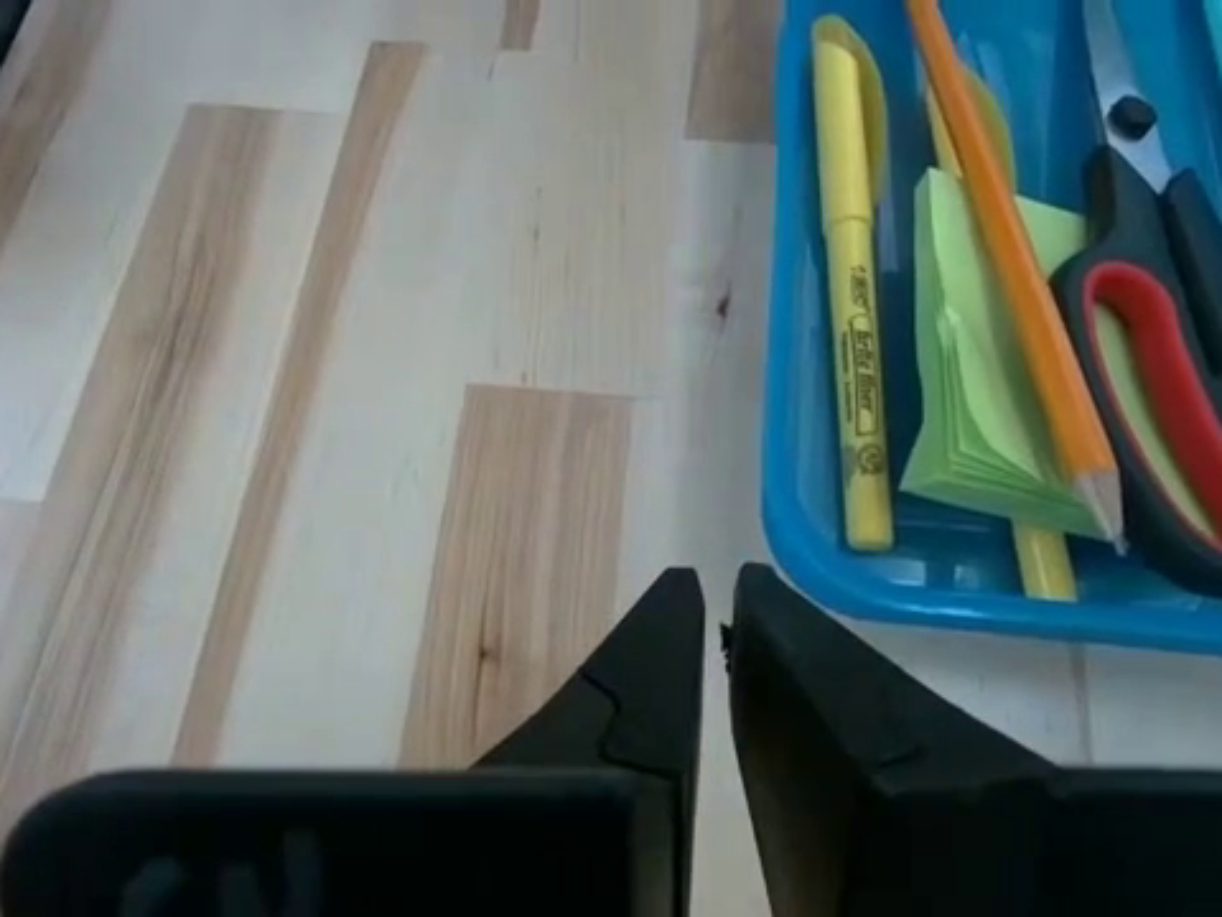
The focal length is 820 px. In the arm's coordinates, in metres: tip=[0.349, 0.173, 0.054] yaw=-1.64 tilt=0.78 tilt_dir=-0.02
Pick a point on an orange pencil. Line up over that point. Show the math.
Orange pencil: at (1047, 347)
Where the gripper would land: (706, 673)
Gap right in the picture ≈ 0.064 m
Gap up in the picture ≈ 0.052 m
Picture right, in the arm's axes = (cos(yaw), sin(yaw)) = (cos(-1.64), sin(-1.64)) = (-0.069, -0.998)
Picture up, in the arm's axes = (-sin(yaw), cos(yaw)) = (0.998, -0.069)
Move = gap right × picture right + gap up × picture up = 0.064 × (-0.069, -0.998) + 0.052 × (0.998, -0.069) = (0.047, -0.067) m
New position = tip + move = (0.349, 0.173) + (0.047, -0.067) = (0.396, 0.106) m
Distance to move = √(0.047² + (-0.067)²) = 0.082 m
Lined up already (within 0.02 m)? 0.082 ≥ 0.02, so no
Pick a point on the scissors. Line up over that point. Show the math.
Scissors: at (1218, 347)
Where the gripper would land: (706, 673)
Gap right in the picture ≈ 0.102 m
Gap up in the picture ≈ 0.058 m
Picture right, in the arm's axes = (cos(yaw), sin(yaw)) = (cos(-1.64), sin(-1.64)) = (-0.069, -0.998)
Picture up, in the arm's axes = (-sin(yaw), cos(yaw)) = (0.998, -0.069)
Move = gap right × picture right + gap up × picture up = 0.102 × (-0.069, -0.998) + 0.058 × (0.998, -0.069) = (0.051, -0.106) m
New position = tip + move = (0.349, 0.173) + (0.051, -0.106) = (0.400, 0.067) m
Distance to move = √(0.051² + (-0.106)²) = 0.118 m
Lined up already (within 0.02 m)? 0.118 ≥ 0.02, so no
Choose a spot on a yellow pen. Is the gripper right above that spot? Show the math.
Yellow pen: at (843, 105)
Where the gripper would land: (706, 673)
Gap right in the picture ≈ 0.037 m
Gap up in the picture ≈ 0.129 m
Picture right, in the arm's axes = (cos(yaw), sin(yaw)) = (cos(-1.64), sin(-1.64)) = (-0.069, -0.998)
Picture up, in the arm's axes = (-sin(yaw), cos(yaw)) = (0.998, -0.069)
Move = gap right × picture right + gap up × picture up = 0.037 × (-0.069, -0.998) + 0.129 × (0.998, -0.069) = (0.126, -0.046) m
New position = tip + move = (0.349, 0.173) + (0.126, -0.046) = (0.475, 0.127) m
Distance to move = √(0.126² + (-0.046)²) = 0.134 m
Lined up (within 0.02 m)? 0.134 ≥ 0.02, so no
